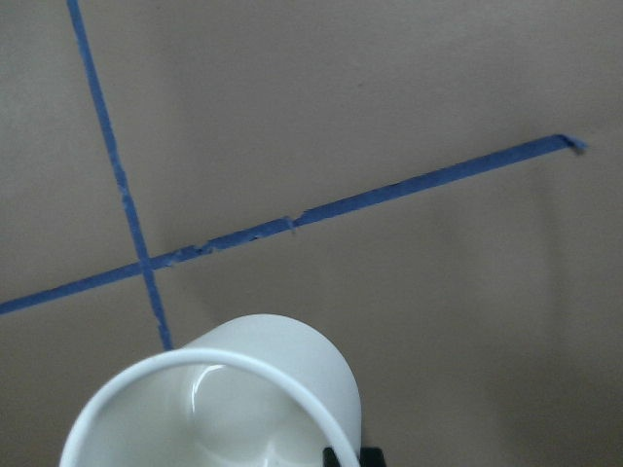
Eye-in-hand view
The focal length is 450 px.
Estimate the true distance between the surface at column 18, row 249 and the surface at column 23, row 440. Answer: 170 mm
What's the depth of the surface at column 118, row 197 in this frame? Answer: 359 mm
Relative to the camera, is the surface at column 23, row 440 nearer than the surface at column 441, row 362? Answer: Nope
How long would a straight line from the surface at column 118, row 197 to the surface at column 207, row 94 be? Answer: 110 mm
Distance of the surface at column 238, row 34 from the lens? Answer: 325 mm
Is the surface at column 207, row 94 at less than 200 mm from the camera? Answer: Nope
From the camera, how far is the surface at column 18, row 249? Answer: 389 mm
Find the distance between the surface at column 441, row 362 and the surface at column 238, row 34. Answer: 269 mm
